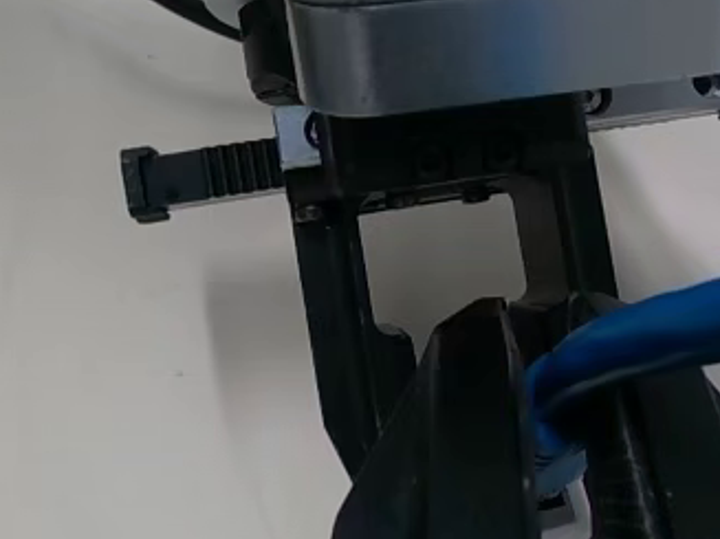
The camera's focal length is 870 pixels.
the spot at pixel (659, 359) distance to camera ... 6 centimeters
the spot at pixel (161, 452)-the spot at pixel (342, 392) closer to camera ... the spot at pixel (342, 392)
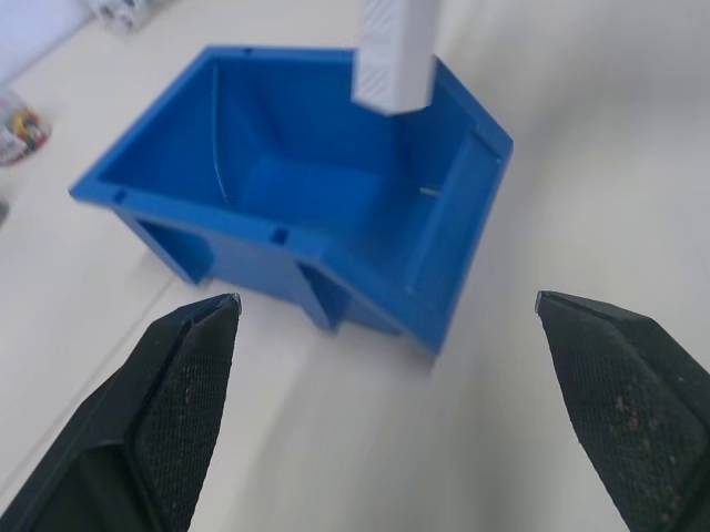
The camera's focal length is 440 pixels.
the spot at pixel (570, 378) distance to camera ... 9 centimeters
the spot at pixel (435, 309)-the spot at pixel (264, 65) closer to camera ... the spot at pixel (435, 309)
